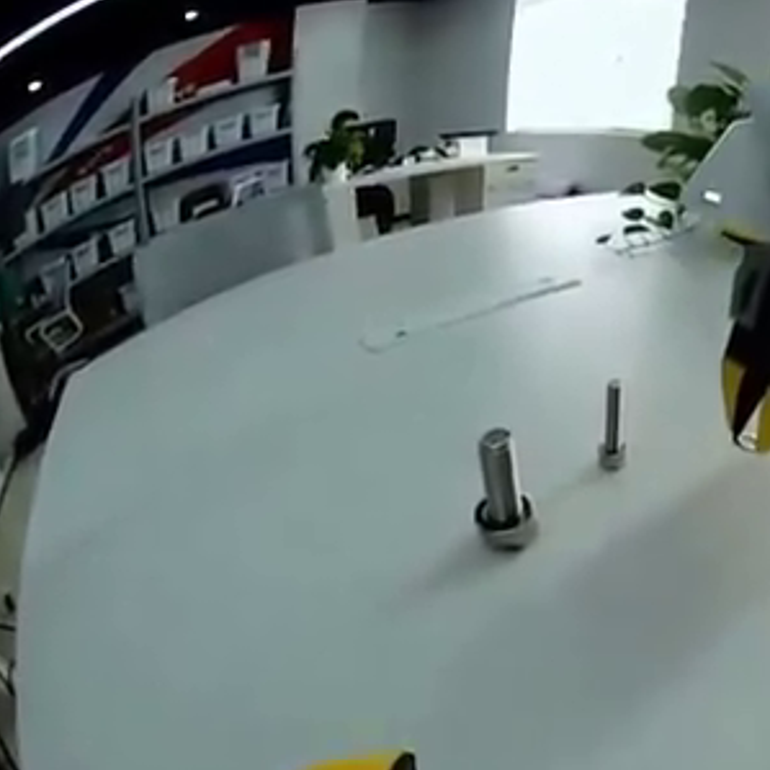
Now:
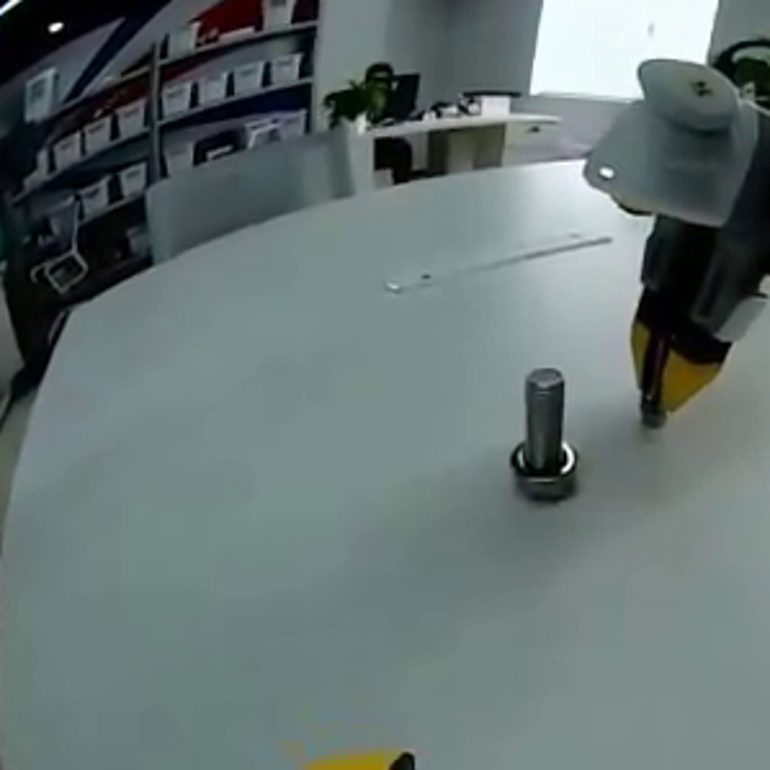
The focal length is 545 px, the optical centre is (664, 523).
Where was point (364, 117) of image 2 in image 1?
[344, 165]
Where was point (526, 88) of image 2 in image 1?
[502, 127]
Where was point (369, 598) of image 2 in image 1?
[353, 649]
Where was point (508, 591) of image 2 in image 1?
[476, 636]
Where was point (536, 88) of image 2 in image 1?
[512, 126]
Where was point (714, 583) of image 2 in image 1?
[669, 618]
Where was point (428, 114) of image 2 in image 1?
[407, 159]
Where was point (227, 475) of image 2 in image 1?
[223, 538]
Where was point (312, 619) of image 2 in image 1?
[303, 669]
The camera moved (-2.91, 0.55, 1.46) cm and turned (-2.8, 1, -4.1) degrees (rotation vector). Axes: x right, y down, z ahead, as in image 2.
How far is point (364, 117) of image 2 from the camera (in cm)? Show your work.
Match in image 1: (344, 165)
Lens distortion: too large to triangulate
Depth ≈ 216.1 cm
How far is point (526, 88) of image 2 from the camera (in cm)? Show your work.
Match in image 1: (502, 127)
Lens distortion: too large to triangulate
Depth ≈ 301.6 cm
